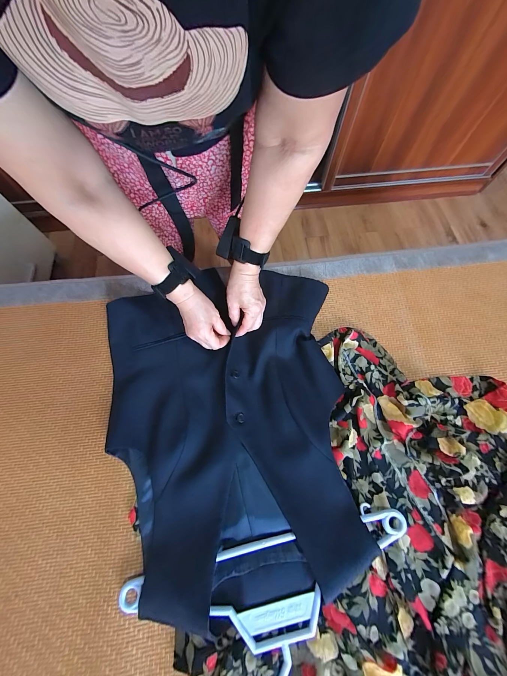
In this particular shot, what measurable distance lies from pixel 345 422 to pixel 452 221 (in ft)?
4.53

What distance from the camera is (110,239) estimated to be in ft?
1.01

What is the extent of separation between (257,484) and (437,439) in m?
0.30

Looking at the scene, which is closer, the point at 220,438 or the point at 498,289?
the point at 220,438

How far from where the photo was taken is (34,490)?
15.66 inches

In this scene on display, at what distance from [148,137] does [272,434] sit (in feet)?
1.40

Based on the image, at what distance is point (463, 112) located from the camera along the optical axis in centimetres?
95.7

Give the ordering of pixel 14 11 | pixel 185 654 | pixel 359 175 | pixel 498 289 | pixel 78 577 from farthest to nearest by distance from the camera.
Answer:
pixel 359 175 > pixel 498 289 > pixel 78 577 > pixel 185 654 > pixel 14 11

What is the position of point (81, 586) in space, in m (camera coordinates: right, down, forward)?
(-0.252, 0.364, 0.356)

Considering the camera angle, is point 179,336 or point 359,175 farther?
point 359,175

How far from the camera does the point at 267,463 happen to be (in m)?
0.40

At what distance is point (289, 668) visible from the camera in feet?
1.04

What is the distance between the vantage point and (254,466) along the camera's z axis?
0.40 metres

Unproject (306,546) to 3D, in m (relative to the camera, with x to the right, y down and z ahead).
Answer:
(0.076, 0.298, 0.347)

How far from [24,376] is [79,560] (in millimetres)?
325

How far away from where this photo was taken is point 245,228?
1.202 ft

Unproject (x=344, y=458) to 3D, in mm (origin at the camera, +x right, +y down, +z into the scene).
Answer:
(150, 200, 403)

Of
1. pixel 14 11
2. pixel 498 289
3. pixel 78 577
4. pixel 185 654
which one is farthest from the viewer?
pixel 498 289

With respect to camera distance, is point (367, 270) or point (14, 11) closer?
point (14, 11)

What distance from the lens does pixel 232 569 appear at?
0.35m

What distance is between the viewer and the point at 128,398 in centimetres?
43.6

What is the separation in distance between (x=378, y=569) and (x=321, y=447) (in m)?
0.19

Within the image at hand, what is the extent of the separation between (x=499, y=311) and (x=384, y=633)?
598mm
